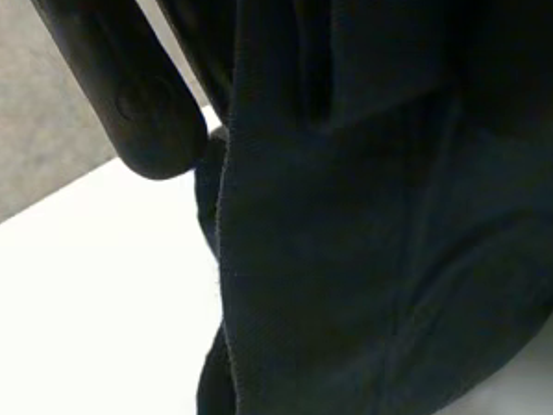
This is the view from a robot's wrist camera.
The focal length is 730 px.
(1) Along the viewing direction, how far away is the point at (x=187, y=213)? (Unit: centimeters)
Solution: ~47.3 cm
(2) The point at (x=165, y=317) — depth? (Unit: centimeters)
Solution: ~38.4 cm
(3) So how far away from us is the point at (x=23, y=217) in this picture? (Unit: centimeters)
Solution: ~61.4 cm
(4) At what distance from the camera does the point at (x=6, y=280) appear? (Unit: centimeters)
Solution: ~52.3 cm
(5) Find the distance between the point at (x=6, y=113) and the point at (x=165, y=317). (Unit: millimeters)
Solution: ~298 mm
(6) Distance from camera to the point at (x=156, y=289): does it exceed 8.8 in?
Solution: yes
